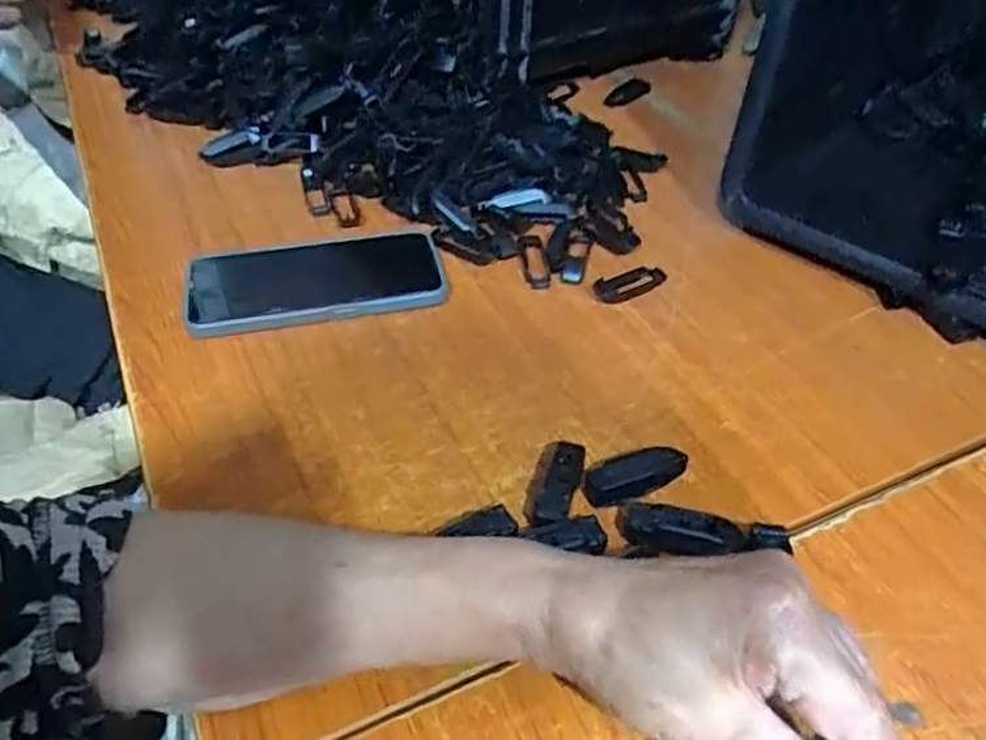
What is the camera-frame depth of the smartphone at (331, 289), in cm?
49.9
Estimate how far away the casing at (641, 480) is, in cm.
39.4
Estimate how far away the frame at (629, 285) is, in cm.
52.1
